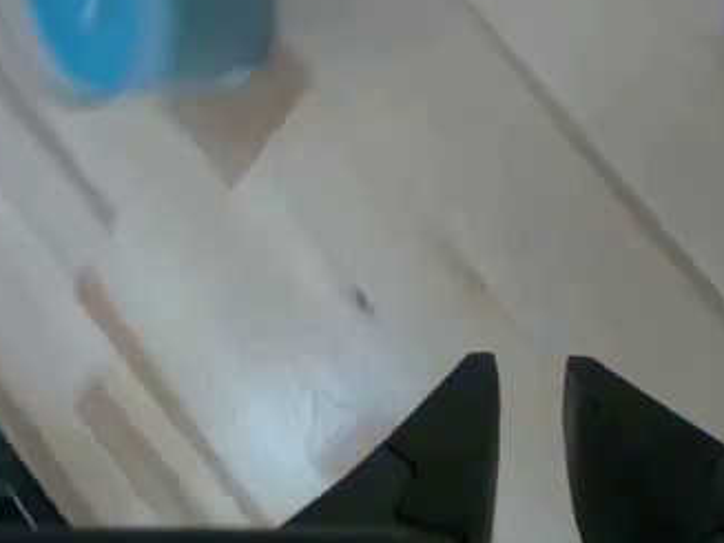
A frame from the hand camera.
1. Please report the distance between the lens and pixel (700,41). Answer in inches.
Looks like 5.1 inches.
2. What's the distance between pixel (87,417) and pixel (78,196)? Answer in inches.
I get 3.6 inches.
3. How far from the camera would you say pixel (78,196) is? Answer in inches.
10.0 inches, roughly.
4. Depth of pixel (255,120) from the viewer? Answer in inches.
Maybe 7.9 inches.
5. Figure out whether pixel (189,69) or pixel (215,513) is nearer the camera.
I'd say pixel (189,69).
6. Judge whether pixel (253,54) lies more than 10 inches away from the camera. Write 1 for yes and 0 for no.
0
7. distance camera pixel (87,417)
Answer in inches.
About 11.5 inches.
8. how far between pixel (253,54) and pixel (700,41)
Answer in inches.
Around 4.3 inches.
